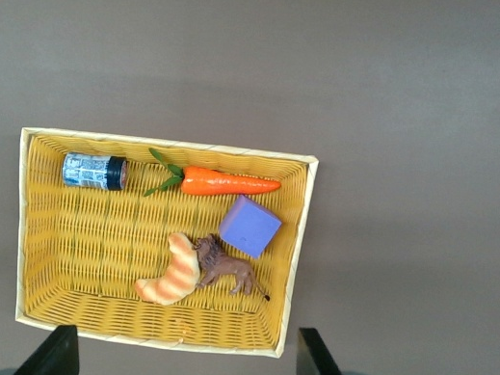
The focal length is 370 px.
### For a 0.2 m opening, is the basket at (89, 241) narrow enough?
No

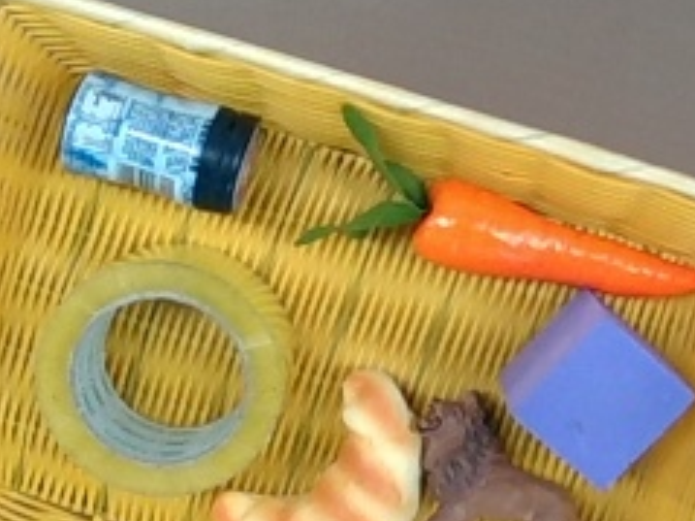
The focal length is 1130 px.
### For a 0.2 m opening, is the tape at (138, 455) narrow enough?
Yes

